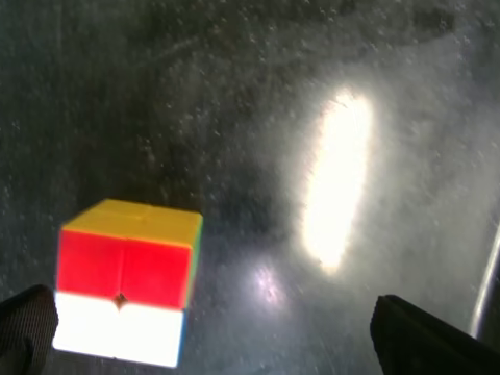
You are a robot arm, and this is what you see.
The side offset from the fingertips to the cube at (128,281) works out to 4 centimetres left.
